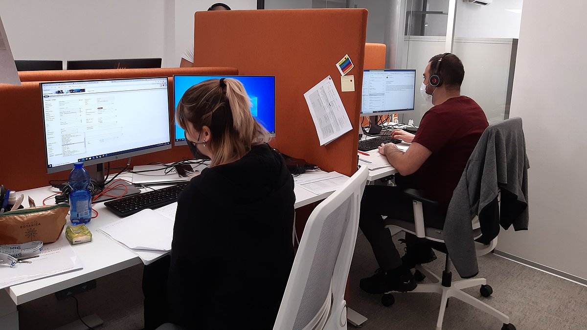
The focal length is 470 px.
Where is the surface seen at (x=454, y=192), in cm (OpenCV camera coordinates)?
(69, 12, 202)

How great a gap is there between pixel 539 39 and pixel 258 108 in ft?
5.51

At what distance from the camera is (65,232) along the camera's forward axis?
1.43 meters

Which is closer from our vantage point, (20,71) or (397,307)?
(20,71)

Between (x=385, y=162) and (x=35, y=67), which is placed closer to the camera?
(x=35, y=67)

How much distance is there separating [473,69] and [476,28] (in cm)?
32

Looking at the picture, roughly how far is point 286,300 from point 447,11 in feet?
11.7

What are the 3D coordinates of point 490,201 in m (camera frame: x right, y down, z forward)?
(0.79, 0.14, 1.89)

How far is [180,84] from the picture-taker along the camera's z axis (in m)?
2.08

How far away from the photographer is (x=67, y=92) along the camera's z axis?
5.22 feet

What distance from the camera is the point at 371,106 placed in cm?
306

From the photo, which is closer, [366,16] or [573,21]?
[366,16]

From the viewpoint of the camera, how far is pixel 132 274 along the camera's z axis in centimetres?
265

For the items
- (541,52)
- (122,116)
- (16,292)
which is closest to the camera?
(16,292)

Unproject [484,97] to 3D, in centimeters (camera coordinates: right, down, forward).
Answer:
(139, -50, 346)

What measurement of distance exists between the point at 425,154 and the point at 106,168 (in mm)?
1417

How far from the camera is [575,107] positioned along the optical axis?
2588 mm

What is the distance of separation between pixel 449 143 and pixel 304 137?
2.25ft

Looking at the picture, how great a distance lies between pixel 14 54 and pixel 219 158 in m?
3.15

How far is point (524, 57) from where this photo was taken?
2.77 m

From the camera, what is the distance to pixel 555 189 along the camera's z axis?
2.73 m

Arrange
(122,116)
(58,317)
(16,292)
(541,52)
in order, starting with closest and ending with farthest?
1. (16,292)
2. (122,116)
3. (58,317)
4. (541,52)

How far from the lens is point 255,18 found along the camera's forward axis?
2.38m
